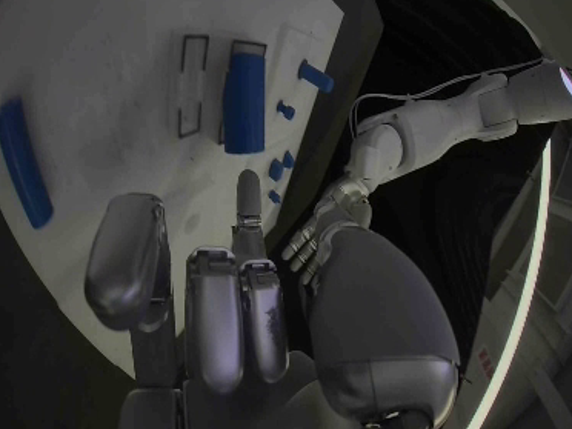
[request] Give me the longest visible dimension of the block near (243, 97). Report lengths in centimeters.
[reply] approx. 6.6 centimeters
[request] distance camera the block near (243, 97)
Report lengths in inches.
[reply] approx. 5.2 inches
